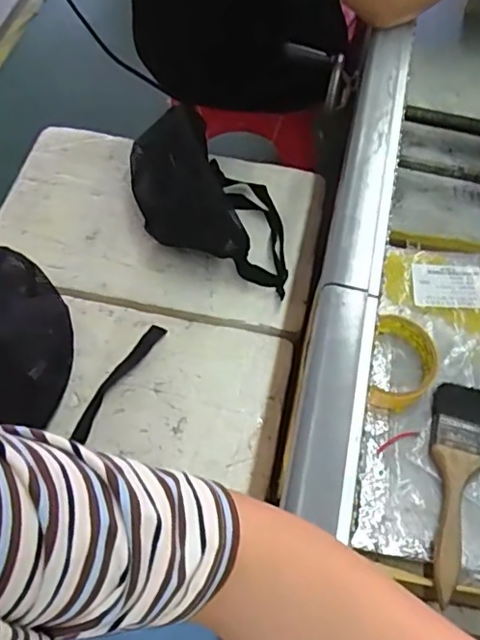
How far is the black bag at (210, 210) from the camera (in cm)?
77.1
